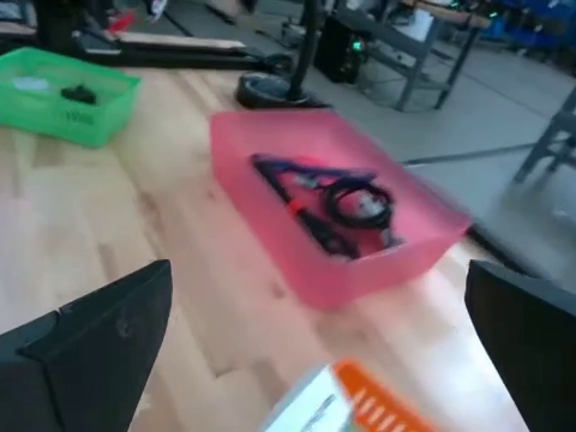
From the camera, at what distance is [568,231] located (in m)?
2.527

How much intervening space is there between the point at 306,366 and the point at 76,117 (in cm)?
36.3

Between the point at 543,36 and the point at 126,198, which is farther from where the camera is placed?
the point at 543,36

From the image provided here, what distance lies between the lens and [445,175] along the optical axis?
2711 millimetres

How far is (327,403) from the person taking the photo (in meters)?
0.199

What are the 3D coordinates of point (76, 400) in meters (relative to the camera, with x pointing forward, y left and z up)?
(0.065, 0.035, -0.031)

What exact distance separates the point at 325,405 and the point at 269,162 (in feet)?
1.080

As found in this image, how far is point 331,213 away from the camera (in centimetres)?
44.2

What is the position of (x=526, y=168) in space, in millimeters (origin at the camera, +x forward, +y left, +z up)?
(2995, -1848, 368)

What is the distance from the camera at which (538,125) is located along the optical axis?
4108 mm

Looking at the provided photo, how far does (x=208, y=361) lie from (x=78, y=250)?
0.152 metres

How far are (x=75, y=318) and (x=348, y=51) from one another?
3.895 m

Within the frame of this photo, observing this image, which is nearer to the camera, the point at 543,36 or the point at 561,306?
the point at 561,306

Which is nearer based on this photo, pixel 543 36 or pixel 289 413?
pixel 289 413

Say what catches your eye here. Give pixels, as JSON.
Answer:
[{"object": "black coiled cable", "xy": [355, 207]}, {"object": "purple cable", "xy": [324, 171]}]

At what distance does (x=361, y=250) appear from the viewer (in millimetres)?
424

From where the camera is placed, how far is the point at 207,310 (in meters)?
0.319

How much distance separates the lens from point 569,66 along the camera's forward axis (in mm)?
4519
